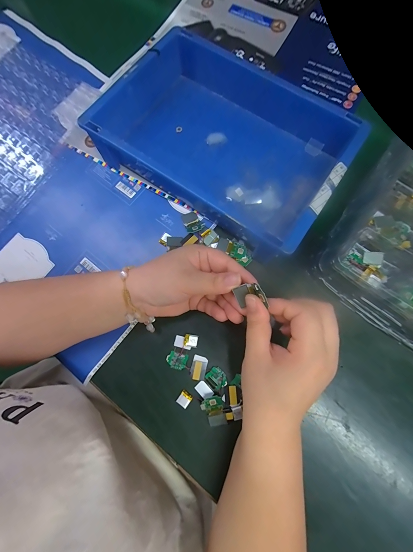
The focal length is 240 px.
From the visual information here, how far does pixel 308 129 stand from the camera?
0.334 metres

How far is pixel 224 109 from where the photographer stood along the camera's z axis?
366 millimetres

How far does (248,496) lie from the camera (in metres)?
0.214

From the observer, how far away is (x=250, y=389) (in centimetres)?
20.1

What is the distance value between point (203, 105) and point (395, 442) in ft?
1.672

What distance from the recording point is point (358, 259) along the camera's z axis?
26.9cm

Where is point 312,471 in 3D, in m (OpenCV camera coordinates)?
(0.121, 0.224, 0.272)

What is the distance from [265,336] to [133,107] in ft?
1.164

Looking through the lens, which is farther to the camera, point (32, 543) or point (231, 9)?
point (231, 9)

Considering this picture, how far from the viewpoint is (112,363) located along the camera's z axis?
30.0cm

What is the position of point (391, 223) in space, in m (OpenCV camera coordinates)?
(0.218, -0.062, 0.280)

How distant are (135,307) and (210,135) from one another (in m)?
0.272

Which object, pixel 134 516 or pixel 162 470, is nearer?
pixel 134 516

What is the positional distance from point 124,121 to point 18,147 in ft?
0.566

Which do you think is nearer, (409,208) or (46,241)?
(409,208)

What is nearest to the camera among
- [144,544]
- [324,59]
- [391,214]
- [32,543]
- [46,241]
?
[32,543]

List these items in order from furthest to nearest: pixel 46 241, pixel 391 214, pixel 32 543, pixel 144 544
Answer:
pixel 46 241 → pixel 391 214 → pixel 144 544 → pixel 32 543

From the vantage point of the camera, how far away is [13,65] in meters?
0.383

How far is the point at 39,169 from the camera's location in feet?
1.159

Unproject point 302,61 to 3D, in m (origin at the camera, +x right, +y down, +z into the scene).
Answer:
(0.165, -0.369, 0.409)

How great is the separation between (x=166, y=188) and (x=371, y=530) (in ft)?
1.542

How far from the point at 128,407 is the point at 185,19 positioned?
0.653 metres

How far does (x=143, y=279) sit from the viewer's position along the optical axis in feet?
0.780
